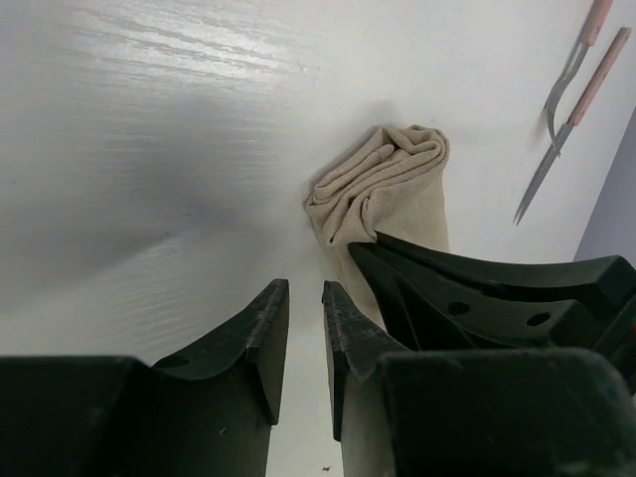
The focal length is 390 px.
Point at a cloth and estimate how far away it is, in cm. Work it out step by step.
Location: (388, 191)
Endpoints: (337, 270), (447, 140)
Apparent size = sqrt((447 - 337)**2 + (270 - 140)**2) = 170 px
Real size ~ 9.4 cm
Distance = focal length * real size / apparent size = 390 * 9.4 / 170 = 21.6 cm
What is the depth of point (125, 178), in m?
0.140
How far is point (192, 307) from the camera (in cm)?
17.9
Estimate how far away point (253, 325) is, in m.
0.097
